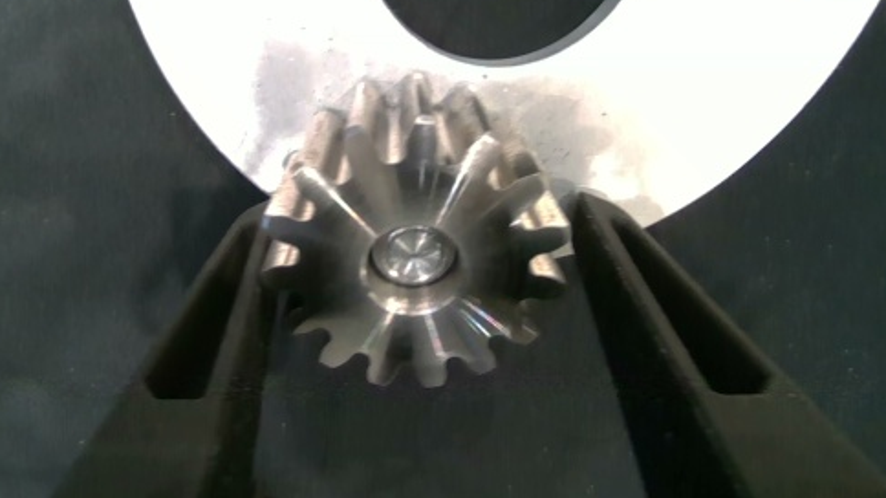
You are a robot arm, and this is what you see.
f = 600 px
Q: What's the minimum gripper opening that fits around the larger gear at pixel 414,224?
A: 0.047 m
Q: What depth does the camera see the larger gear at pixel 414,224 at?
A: 0.095 m
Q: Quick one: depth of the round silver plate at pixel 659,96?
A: 0.110 m
